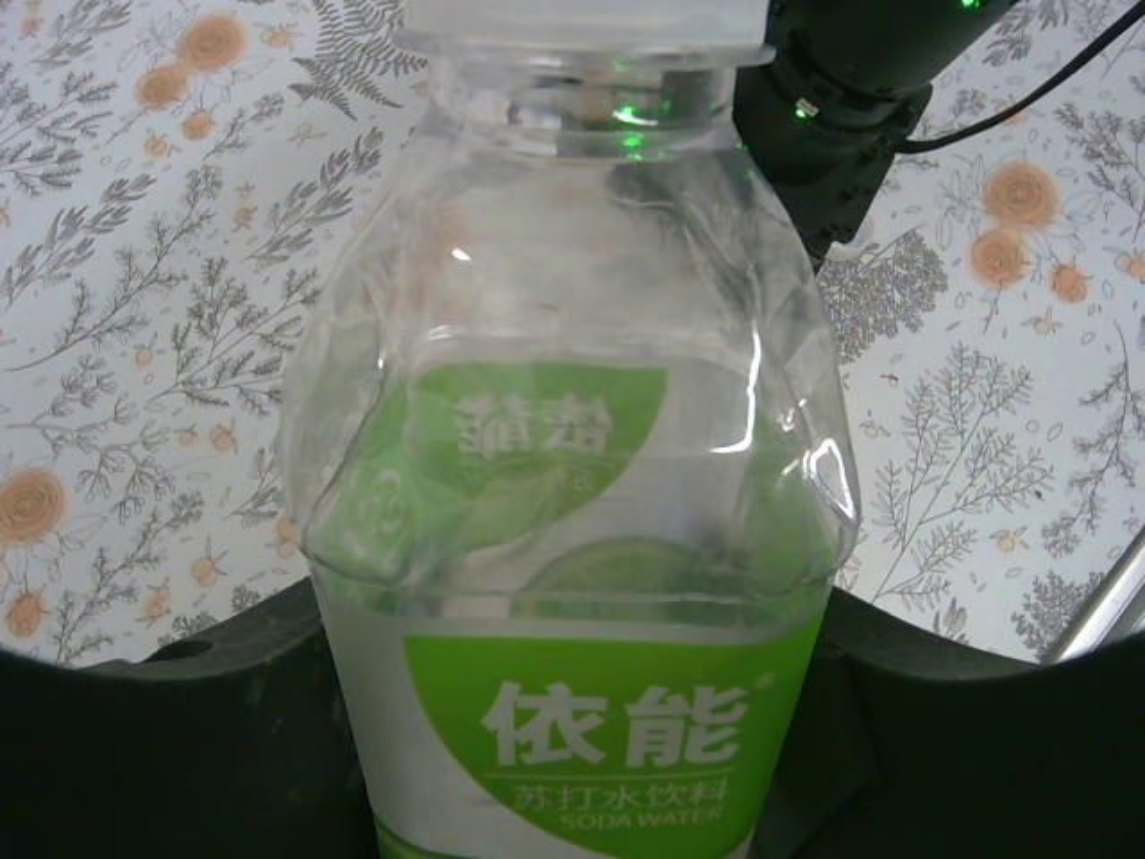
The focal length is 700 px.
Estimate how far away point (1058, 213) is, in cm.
38.1
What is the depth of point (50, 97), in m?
0.424
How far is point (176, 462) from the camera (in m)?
0.369
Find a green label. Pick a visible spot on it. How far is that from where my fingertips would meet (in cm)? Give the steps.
Where the fingertips would meet: pixel (571, 519), depth: about 14.9 cm
Green label: pixel (634, 750), depth: about 5.0 cm
Forward = object depth - fingertip depth = 5.0 - 14.9 = -9.9 cm
Right of the fingertips: about 0.4 cm
Down from the fingertips: about 0.4 cm
Total distance = sqrt(forward^2 + right^2 + down^2) = sqrt((-9.9)^2 + 0.4^2 + 0.4^2) = 9.9 cm
